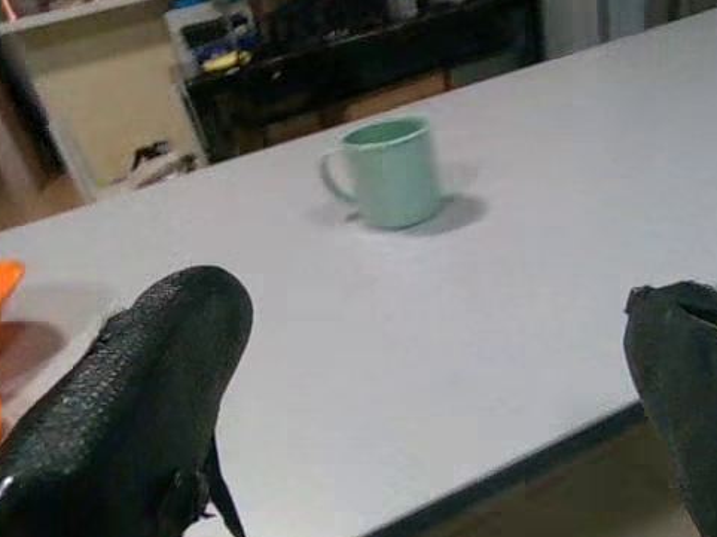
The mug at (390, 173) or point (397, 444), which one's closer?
point (397, 444)
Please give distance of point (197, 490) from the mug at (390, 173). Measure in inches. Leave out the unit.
16.8
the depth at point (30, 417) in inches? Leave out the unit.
2.5
